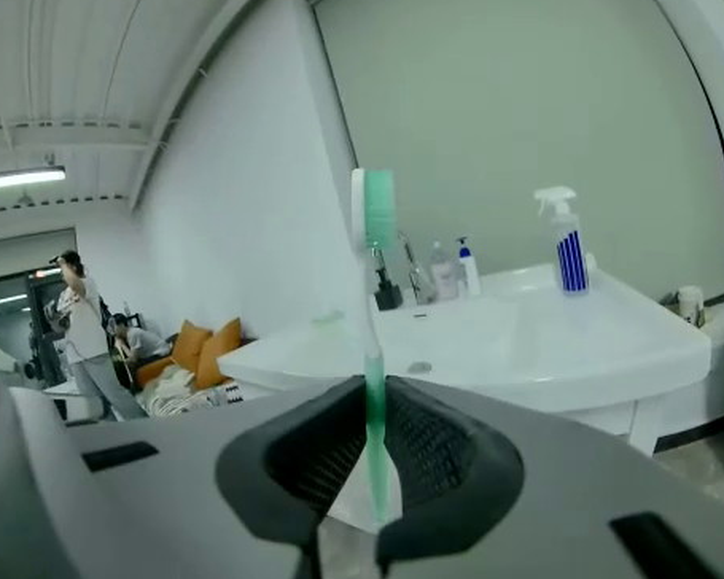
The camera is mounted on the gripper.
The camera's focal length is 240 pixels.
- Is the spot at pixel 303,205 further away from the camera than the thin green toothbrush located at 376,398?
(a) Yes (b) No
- (a) Yes
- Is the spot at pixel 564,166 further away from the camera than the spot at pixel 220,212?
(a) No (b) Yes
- (a) No
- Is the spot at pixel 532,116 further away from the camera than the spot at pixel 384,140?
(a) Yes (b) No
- (b) No
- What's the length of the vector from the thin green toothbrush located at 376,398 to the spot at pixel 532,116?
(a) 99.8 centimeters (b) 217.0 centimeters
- (a) 99.8 centimeters
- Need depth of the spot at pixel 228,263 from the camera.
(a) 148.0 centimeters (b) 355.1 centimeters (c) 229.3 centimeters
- (a) 148.0 centimeters
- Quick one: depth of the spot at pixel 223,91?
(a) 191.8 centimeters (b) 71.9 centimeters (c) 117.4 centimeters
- (c) 117.4 centimeters
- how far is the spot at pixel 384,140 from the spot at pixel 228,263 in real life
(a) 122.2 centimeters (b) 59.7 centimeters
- (a) 122.2 centimeters
